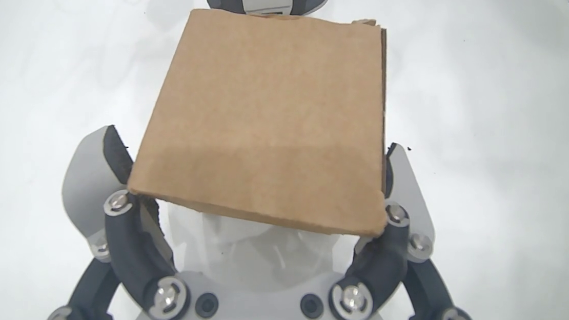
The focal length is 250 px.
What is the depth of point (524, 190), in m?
0.14
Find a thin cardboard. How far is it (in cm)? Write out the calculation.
Pixel: (267, 125)
Opposite edges: (153, 113), (384, 129)
Span in pixels = √((384 − 153)² + (129 − 113)²) = 232 px
True span ≈ 8.0 cm
Depth = focal length × true span / span in pixels = 250 × 8.0 / 232 = 8.6 cm
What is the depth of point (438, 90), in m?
0.17
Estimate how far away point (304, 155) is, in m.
0.08
